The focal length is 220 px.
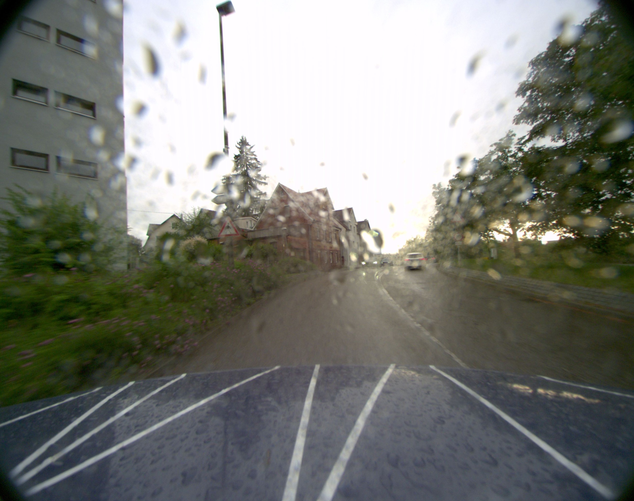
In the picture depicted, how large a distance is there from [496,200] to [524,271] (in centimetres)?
416

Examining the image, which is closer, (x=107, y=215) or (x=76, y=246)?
(x=76, y=246)

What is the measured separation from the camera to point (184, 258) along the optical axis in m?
12.8

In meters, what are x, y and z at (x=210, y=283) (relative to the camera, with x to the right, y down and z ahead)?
(-2.78, 0.78, 5.76)

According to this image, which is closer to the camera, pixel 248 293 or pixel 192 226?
pixel 248 293

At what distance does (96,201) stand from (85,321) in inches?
355

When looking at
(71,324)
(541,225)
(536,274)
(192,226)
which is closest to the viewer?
(71,324)

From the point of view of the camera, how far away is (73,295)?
382cm

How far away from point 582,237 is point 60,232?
16979 mm

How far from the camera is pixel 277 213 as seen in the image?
1091 inches

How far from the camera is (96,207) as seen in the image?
970 cm

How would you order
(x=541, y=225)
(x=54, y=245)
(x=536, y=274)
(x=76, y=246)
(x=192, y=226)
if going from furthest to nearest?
(x=192, y=226), (x=541, y=225), (x=536, y=274), (x=76, y=246), (x=54, y=245)

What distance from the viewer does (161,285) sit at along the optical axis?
16.4 ft

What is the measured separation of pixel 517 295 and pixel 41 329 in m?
11.1

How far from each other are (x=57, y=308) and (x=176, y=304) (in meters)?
1.74

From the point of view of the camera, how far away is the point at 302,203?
2797 centimetres

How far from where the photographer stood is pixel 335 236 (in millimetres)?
32465

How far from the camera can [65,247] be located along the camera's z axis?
4.77 metres

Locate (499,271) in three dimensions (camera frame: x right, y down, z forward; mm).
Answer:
(9002, 900, 11072)

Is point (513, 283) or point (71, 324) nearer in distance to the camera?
point (71, 324)

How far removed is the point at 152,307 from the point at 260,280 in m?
4.33

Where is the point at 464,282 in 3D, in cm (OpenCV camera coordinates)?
(717, 147, 1089)

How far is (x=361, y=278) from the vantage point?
14809 mm
